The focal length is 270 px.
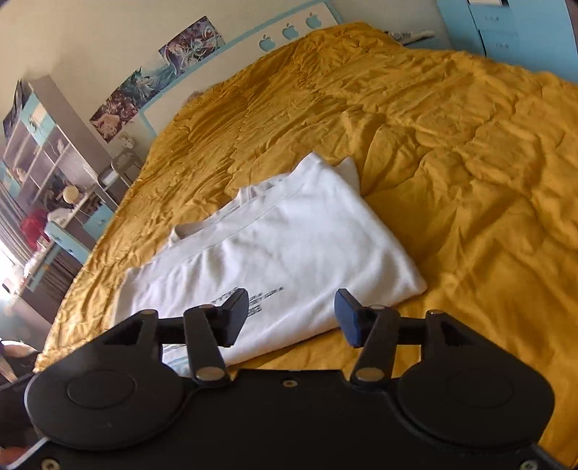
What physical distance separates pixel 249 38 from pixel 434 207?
1.76 m

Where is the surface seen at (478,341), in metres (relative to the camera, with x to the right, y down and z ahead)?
(0.056, 0.032, 0.061)

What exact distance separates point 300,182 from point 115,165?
1.69 metres

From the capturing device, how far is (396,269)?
205mm

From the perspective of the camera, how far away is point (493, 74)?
0.36 metres

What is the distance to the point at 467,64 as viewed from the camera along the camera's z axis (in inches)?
17.44

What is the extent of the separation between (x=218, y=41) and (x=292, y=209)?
5.644ft

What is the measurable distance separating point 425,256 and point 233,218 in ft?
1.06

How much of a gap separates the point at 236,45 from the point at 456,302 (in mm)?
1873

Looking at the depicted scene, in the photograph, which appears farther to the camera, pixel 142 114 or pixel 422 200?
pixel 142 114

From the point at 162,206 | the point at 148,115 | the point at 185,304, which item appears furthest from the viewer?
the point at 148,115

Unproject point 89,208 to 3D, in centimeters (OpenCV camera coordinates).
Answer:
(-160.4, -20.3, 169.9)

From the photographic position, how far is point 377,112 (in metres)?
0.48

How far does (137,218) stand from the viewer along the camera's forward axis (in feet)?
2.99

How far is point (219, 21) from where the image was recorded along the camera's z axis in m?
1.33

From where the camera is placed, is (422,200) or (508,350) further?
(422,200)

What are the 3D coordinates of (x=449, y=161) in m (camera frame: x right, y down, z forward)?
(0.181, -0.083, 0.262)

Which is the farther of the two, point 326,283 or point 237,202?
point 237,202

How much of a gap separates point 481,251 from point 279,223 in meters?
0.25

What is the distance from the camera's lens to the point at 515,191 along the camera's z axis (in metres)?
0.19

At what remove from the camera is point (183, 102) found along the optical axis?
1615 millimetres

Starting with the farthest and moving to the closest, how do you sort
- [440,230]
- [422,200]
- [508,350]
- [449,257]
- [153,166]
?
1. [153,166]
2. [422,200]
3. [440,230]
4. [449,257]
5. [508,350]

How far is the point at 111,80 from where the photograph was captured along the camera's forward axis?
1.45m
